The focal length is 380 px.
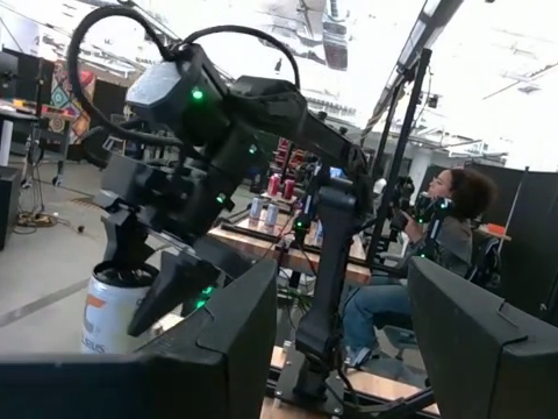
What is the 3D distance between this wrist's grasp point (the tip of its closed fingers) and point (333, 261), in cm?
51.5

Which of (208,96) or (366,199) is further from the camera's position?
(366,199)

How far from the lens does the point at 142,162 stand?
1.074 ft

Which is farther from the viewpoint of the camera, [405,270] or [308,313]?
[405,270]

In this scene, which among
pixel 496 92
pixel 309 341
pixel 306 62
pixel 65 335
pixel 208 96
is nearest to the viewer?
pixel 208 96

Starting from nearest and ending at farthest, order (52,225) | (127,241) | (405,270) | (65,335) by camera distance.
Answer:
(127,241) < (405,270) < (65,335) < (52,225)

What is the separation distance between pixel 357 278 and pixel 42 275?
7.907 ft

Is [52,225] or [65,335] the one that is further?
[52,225]

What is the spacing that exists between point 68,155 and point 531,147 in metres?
6.461

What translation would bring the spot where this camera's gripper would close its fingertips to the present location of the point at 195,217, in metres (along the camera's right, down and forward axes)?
(-0.092, -0.013, 0.234)

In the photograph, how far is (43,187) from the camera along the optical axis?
5.001m

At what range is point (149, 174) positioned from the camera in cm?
31.3

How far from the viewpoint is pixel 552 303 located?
1.931 ft

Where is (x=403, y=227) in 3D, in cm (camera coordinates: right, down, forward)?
(72.5, 10.5, 213.8)

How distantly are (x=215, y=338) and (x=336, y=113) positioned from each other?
210.96 inches

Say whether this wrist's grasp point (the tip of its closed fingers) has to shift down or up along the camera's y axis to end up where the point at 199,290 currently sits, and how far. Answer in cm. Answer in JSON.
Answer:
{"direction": "down", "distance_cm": 5.1}

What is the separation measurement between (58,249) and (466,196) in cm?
325.8

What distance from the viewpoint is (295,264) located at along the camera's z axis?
1.730 metres

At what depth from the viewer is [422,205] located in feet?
6.444

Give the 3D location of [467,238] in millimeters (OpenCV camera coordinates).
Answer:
(1017, 154, 1952)

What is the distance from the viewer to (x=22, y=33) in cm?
473.4

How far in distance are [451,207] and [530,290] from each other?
1.981 m

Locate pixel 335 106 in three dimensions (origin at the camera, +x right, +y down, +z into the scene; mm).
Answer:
(783, -1419, 5173)

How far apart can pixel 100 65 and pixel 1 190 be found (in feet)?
9.500

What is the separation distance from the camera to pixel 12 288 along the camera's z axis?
2.593m

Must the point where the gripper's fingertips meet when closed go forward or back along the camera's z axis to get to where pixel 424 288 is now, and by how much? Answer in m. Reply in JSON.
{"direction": "back", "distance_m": 0.020}

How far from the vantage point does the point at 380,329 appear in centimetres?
208.9
